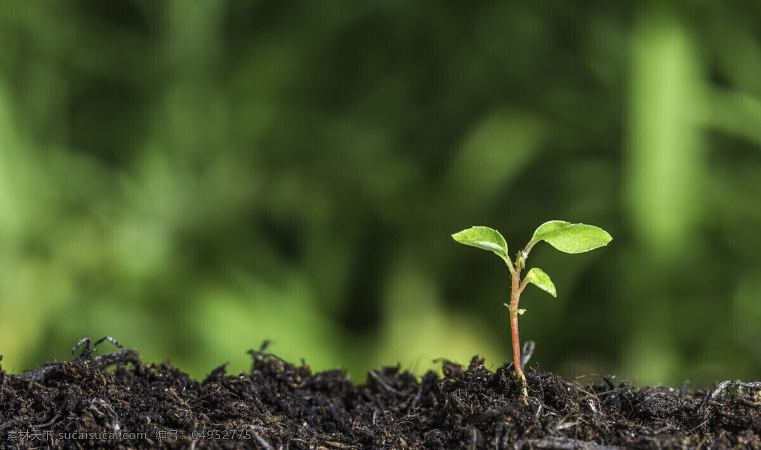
Tell me the width of the reddish stem at (515, 320) in the real world.
0.002 m.

The twig in soil at (92, 360) length?
0.037 m.

Depth comparison between the twig in soil at (92, 360) and the young sprout at (536, 275): which is farther?
The twig in soil.

Give the depth of the plant stem at (514, 316) relative to the camera.
0.252 m.

Find the bigger object: the small green leaf at (571, 236) or the young sprout at (536, 275).
The young sprout.

